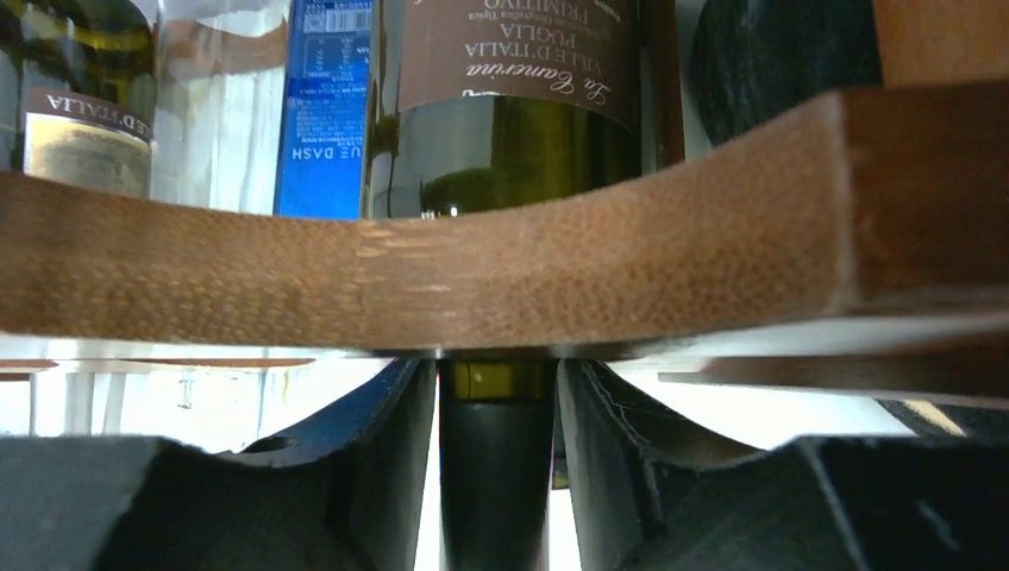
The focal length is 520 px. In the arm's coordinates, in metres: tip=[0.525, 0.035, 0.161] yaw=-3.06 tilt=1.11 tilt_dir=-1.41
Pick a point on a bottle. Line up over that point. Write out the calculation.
Bottle: at (75, 42)
Going straight down, the gripper lands at: (496, 345)
Offset right in the picture ≈ -0.252 m
Offset up in the picture ≈ 0.182 m
Picture right, in the arm's axes = (cos(yaw), sin(yaw)) = (cos(-3.06), sin(-3.06)) = (-0.997, -0.082)
Picture up, in the arm's axes = (-sin(yaw), cos(yaw)) = (0.082, -0.997)
Move = offset right × picture right + offset up × picture up = -0.252 × (-0.997, -0.082) + 0.182 × (0.082, -0.997) = (0.266, -0.161) m
Goal = tip + move = (0.525, 0.035) + (0.266, -0.161) = (0.791, -0.126) m
Distance to move = √(0.266² + (-0.161)²) = 0.311 m
Lined up before the move (within 0.02 m)? 0.311 ≥ 0.02, so no
